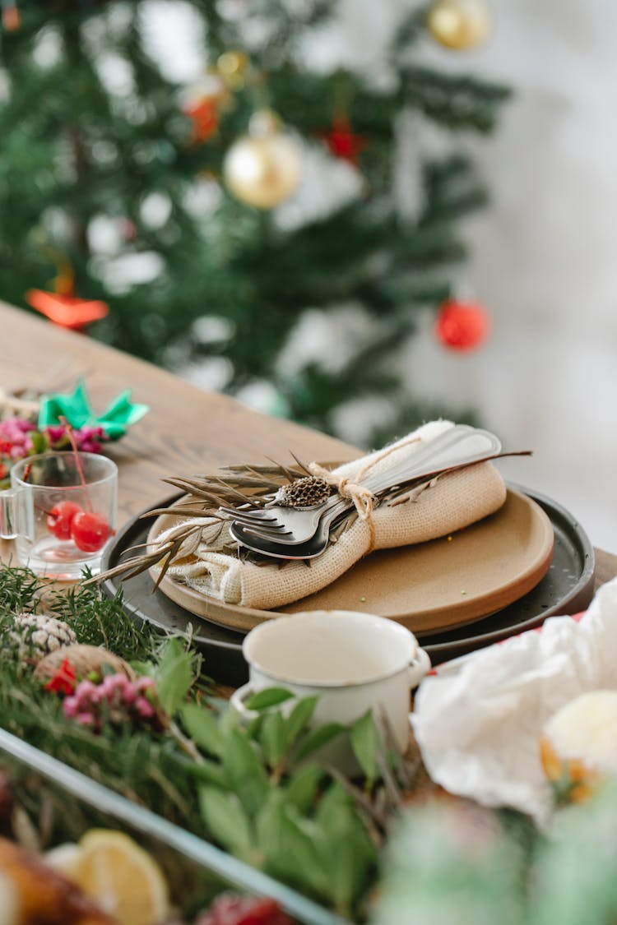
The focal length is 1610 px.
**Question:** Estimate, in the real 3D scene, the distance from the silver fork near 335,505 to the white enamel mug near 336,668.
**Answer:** It comes to 0.163 metres.

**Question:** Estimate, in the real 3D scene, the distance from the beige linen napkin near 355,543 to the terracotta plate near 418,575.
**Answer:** It comes to 0.046 metres.

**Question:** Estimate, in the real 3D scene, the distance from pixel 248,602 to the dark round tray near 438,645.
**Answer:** It comes to 0.114 metres.

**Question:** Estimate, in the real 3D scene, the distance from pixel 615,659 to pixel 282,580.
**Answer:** It comes to 0.201 metres.

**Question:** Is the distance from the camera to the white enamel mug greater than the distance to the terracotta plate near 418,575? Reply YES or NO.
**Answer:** NO

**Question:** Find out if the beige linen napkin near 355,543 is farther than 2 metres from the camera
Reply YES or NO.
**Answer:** NO

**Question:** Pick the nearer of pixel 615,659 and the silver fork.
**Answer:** Going with pixel 615,659.

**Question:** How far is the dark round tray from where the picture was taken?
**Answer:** It's 0.902 metres away.

